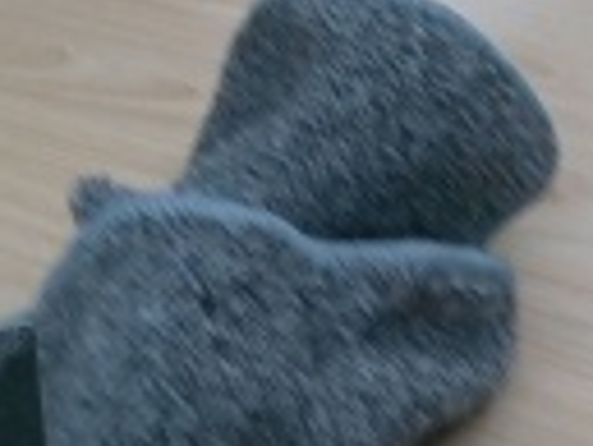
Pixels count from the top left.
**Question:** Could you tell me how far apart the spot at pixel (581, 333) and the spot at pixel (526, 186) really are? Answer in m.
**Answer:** Around 0.04 meters, point to point.

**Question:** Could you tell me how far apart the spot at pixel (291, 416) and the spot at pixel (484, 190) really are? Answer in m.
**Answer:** Around 0.07 meters, point to point.

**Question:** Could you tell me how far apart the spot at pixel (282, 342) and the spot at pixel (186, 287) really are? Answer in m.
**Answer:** Around 0.02 meters, point to point.

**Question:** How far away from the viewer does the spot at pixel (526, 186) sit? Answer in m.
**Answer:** Maybe 0.23 meters.

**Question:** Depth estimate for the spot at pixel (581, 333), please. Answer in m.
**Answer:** I'd estimate 0.24 meters.

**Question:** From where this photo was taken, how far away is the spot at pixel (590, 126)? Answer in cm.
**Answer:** 30 centimeters, roughly.

